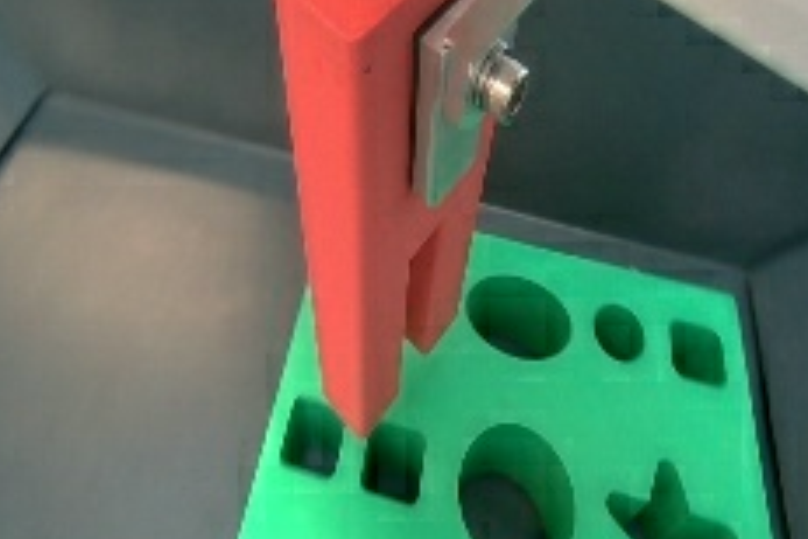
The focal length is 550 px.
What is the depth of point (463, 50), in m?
0.12
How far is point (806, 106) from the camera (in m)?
0.30
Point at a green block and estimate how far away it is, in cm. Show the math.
Position in the image: (564, 491)
Edges: (260, 463), (760, 463)
Size in the image = 760 - 260 = 500 px
True size ≈ 23.8 cm
Distance from the camera = focal length × true size / size in the image = 550 × 23.8 / 500 = 26.2 cm
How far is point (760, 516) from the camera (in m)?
0.25
